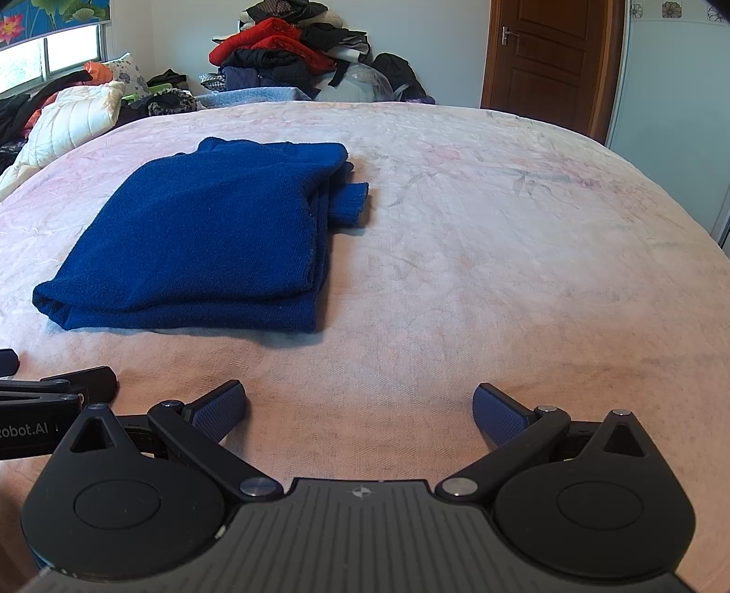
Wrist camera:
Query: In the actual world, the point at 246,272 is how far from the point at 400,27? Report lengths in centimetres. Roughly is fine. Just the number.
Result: 237
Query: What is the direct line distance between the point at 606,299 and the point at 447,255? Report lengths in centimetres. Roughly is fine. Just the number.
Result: 12
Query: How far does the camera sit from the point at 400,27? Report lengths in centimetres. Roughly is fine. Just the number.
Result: 174
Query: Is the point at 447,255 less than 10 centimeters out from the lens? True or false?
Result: false
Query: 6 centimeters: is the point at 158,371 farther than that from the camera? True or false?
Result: true
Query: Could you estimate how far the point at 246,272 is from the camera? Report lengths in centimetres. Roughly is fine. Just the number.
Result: 17
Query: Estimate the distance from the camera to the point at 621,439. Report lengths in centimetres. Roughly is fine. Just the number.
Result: 7
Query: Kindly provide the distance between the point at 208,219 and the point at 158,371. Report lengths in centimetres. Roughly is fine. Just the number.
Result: 10
